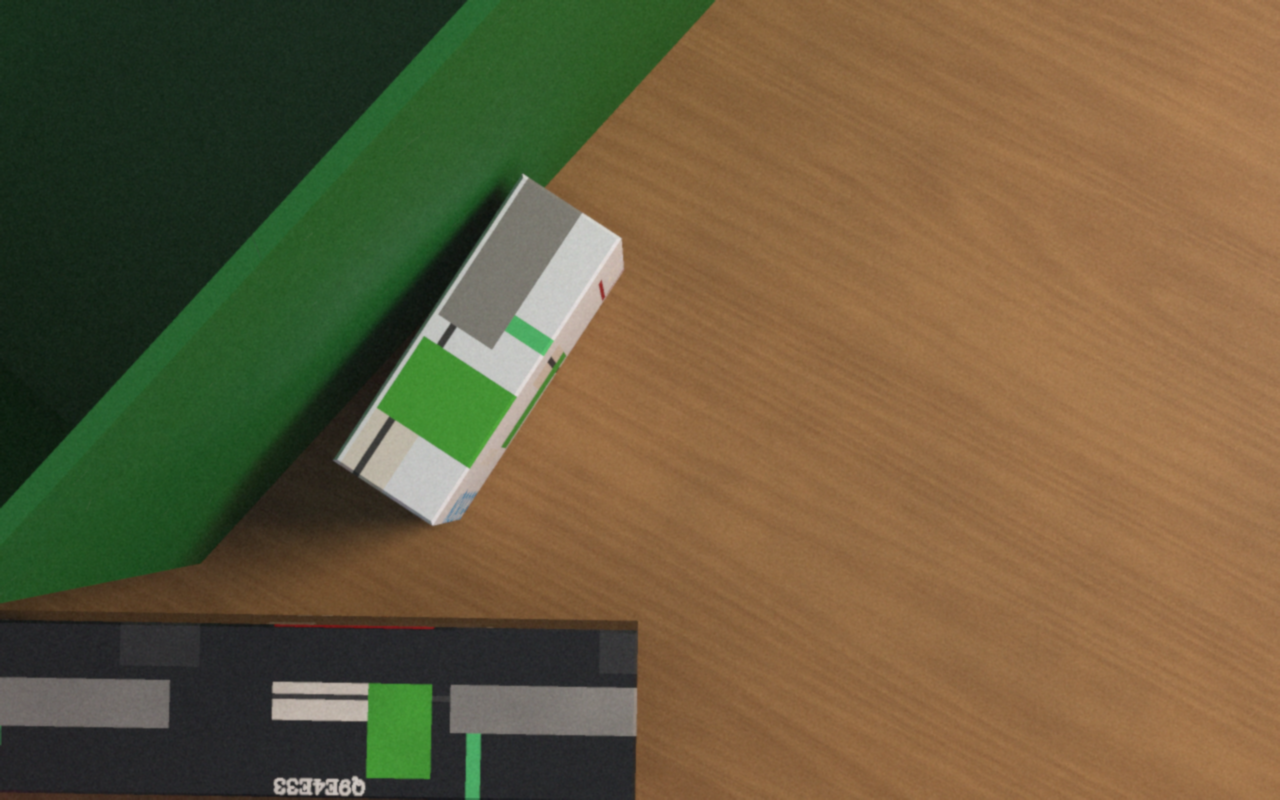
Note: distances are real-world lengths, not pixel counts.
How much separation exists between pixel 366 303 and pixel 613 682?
0.412 ft

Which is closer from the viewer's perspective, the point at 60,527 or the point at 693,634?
the point at 60,527

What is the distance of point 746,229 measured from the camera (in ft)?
1.925

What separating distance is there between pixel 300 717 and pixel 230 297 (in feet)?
0.671

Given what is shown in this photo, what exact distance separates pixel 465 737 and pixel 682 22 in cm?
20.1

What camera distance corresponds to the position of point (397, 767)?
54.3 cm

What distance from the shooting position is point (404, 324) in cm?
56.2

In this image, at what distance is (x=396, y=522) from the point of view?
584 mm

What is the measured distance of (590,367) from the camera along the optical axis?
58.5 centimetres

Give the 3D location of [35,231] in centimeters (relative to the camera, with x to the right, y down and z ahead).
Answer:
(-16.9, -4.7, 58.4)

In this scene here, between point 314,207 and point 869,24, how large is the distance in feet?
0.861

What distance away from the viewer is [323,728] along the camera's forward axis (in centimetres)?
54.4

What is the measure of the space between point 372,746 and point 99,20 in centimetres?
21.8

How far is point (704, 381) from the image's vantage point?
585 millimetres

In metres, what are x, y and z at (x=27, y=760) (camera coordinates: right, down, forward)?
(-0.160, 0.094, 0.543)

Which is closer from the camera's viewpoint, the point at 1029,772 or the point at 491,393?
the point at 491,393

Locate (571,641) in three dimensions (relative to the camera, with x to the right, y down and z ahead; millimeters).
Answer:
(-18, 63, 545)

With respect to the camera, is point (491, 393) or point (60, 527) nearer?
point (60, 527)

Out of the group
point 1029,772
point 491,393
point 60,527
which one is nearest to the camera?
point 60,527

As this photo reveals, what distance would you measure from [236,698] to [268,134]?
15.8 cm

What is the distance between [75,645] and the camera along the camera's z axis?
545mm

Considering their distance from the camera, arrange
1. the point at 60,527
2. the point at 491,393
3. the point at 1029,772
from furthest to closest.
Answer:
1. the point at 1029,772
2. the point at 491,393
3. the point at 60,527

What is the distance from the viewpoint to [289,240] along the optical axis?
1.219ft
